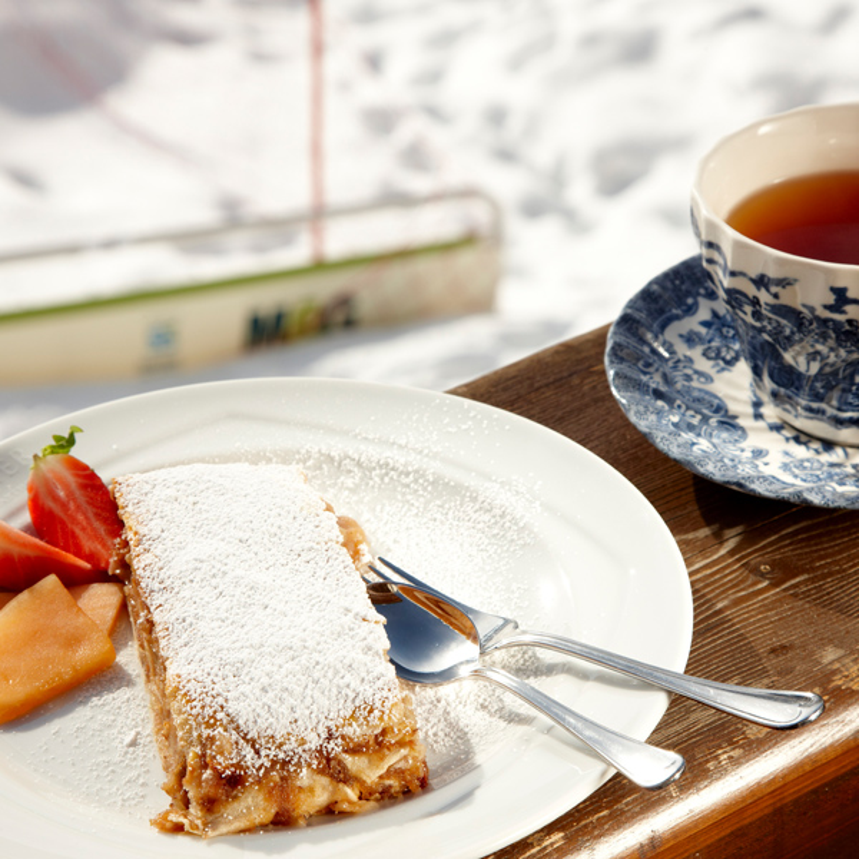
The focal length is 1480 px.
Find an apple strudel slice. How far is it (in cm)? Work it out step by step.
Location: (259, 650)
Opposite edges: (191, 464), (319, 811)
Apparent span = √((319 − 191)² + (811 − 464)²) = 370 px
Physical span ≈ 10.5 cm
Distance from the camera = focal length × physical span ÷ apparent span = 1480 × 10.5 ÷ 370 = 42.0 cm
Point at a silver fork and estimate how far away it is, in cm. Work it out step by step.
Location: (649, 673)
Opposite edges: (370, 566), (812, 720)
Apparent span = √((812 − 370)² + (720 − 566)²) = 468 px
Physical span ≈ 13.3 cm
Distance from the camera = focal length × physical span ÷ apparent span = 1480 × 13.3 ÷ 468 = 42.1 cm
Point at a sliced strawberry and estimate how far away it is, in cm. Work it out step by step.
Location: (72, 504)
Opposite edges: (46, 447), (103, 569)
Apparent span = √((103 − 46)² + (569 − 447)²) = 135 px
Physical span ≈ 4.5 cm
Distance from the camera = focal length × physical span ÷ apparent span = 1480 × 4.5 ÷ 135 = 49.3 cm
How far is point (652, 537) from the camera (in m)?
0.465
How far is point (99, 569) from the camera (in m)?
0.490
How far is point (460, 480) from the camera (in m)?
0.510
